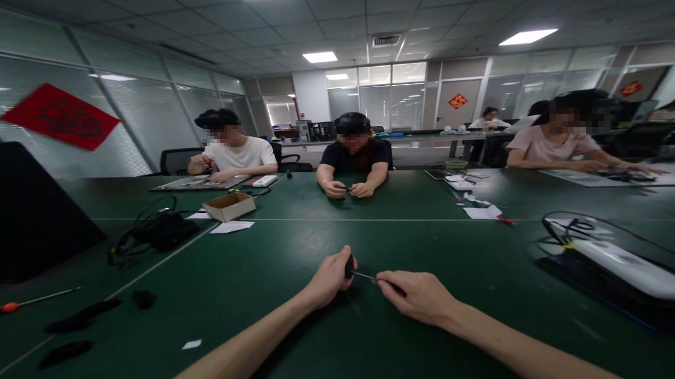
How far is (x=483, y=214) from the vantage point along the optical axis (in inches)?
23.66

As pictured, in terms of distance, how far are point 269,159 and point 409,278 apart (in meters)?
1.254

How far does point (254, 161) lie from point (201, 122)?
0.411 m

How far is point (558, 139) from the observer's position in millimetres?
1036

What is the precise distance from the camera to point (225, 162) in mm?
1466

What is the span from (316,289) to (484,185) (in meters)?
0.874

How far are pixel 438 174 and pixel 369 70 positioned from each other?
5.502 meters

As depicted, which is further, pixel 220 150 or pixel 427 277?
pixel 220 150

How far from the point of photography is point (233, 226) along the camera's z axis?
2.141 ft

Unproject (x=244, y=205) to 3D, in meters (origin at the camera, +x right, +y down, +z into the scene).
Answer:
(-0.317, 0.070, 0.702)

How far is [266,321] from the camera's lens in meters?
0.288

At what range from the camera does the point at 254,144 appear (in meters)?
1.363

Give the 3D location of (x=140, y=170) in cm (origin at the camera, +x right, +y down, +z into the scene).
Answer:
(-359.2, -46.6, 381.1)

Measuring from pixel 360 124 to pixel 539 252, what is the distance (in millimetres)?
862

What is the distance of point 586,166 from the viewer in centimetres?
87.7

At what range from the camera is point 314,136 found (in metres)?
3.218

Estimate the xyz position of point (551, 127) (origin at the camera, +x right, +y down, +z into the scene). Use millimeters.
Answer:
(1177, -454, 997)

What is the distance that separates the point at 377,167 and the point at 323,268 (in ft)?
2.533

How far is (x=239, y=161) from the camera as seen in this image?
1437 mm
